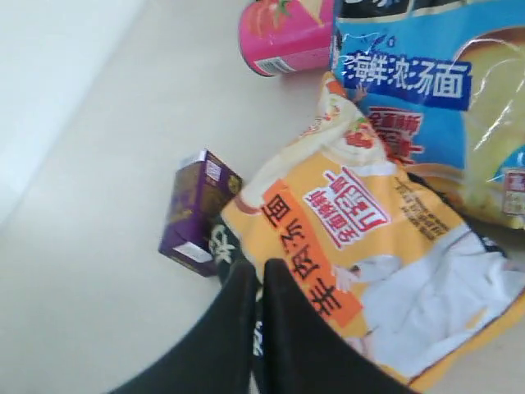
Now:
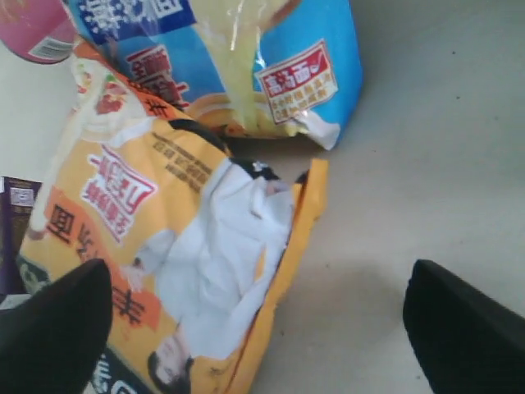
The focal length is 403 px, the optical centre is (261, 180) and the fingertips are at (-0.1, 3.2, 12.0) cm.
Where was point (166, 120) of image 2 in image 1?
[404, 171]
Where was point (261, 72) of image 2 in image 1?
[510, 169]
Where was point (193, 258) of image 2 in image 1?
[414, 288]
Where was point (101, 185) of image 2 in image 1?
[329, 197]
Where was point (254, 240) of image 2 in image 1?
[479, 299]
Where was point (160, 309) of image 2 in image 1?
[357, 313]
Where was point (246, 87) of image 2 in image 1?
[487, 174]
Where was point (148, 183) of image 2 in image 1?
[385, 214]
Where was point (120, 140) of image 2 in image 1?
[367, 172]
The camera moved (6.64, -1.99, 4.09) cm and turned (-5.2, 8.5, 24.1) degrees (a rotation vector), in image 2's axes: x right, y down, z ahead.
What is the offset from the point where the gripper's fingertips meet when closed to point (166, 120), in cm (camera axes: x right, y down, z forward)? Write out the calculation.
Match in image 1: (404, 171)
Lens distortion: small
Without the rotation = (404, 171) rotated by (5.2, -8.5, -24.1) degrees = (320, 92)
Parallax in x = 320 - 166 = 154 px
Pixels from centre = 320 - 261 = 59 px
Depth = (focal length · move right - pixels from centre · move ahead) / parallax = (403 · 6.64 - 59 · 4.09) / 154 = (2675.92 - 241.31) / 154 = 2434.61 / 154 = 15.8 cm
Right of the camera = (x - centre x) · depth / focal length = (166 - 261) · 15.8 / 403 = -3.7 cm
Down from the camera = (y - centre y) · depth / focal length = (120 - 180) · 15.8 / 403 = -2.4 cm
Offset = (right, down, depth) - fingertips = (-3.7, -2.4, 15.8) - (-0.1, 3.2, 12.0) = (-3.6, -5.6, 3.8) cm
Would the fingertips close on that exact spot? no
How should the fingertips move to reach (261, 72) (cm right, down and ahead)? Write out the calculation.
Match in image 1: (510, 169)
Lens distortion: small
Without the rotation = (510, 169) rotated by (5.2, -8.5, -24.1) degrees = (407, 52)
Parallax in x = 407 - 261 = 146 px
Pixels from centre = 407 - 261 = 146 px
Depth = (focal length · move right - pixels from centre · move ahead) / parallax = (403 · 6.64 - 146 · 4.09) / 146 = (2675.92 - 597.14) / 146 = 2078.78 / 146 = 14.2 cm
Right of the camera = (x - centre x) · depth / focal length = (261 - 261) · 14.2 / 403 = 0.0 cm
Down from the camera = (y - centre y) · depth / focal length = (72 - 180) · 14.2 / 403 = -3.8 cm
Offset = (right, down, depth) - fingertips = (0.0, -3.8, 14.2) - (-0.1, 3.2, 12.0) = (0.1, -7.0, 2.2) cm
Would the fingertips close on that exact spot? no
